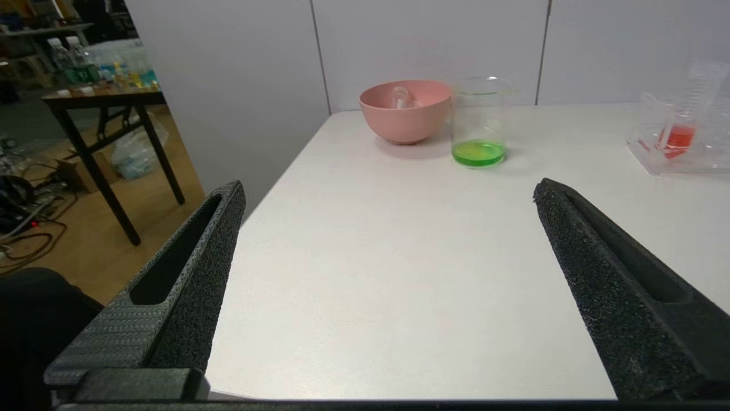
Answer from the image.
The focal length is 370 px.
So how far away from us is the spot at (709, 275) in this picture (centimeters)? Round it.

31

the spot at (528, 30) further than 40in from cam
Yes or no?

No.

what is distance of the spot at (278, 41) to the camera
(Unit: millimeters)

724

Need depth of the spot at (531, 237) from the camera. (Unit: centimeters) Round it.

38

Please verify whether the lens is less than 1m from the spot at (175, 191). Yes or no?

No.

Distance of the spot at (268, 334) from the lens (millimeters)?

321

